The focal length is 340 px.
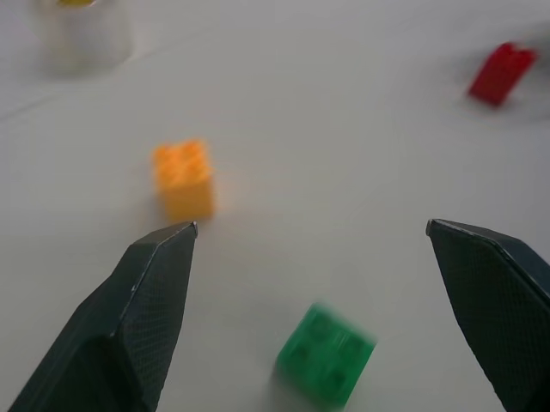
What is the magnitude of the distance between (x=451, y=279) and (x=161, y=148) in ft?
0.56

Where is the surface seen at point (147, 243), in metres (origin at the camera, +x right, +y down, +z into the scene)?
(-0.028, 0.008, 0.075)

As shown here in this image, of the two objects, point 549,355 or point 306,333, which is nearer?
point 549,355

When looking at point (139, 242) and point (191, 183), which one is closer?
point (139, 242)

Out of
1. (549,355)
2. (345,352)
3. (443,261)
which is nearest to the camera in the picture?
(549,355)

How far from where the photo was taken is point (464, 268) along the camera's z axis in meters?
0.08

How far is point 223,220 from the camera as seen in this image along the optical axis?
209 mm

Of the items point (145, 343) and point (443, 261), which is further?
point (443, 261)

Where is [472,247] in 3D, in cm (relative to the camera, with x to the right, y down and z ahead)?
(4.6, 0.9, 7.8)

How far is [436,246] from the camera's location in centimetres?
9.7

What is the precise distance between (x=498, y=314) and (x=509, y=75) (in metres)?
0.29

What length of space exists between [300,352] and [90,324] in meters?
0.10

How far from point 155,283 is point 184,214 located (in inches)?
5.33

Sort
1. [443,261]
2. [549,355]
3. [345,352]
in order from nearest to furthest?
[549,355], [443,261], [345,352]

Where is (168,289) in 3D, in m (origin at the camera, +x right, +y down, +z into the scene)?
(-0.024, 0.019, 0.076)

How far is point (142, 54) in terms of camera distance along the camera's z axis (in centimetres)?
33.2

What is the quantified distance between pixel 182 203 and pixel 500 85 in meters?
0.28

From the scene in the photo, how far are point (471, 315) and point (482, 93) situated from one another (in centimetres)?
28.9

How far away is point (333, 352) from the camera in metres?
0.14

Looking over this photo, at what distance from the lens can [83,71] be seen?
1.004 ft

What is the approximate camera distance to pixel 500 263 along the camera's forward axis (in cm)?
6.9

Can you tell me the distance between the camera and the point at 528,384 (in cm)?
6.2

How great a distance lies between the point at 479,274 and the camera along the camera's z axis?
0.07 m
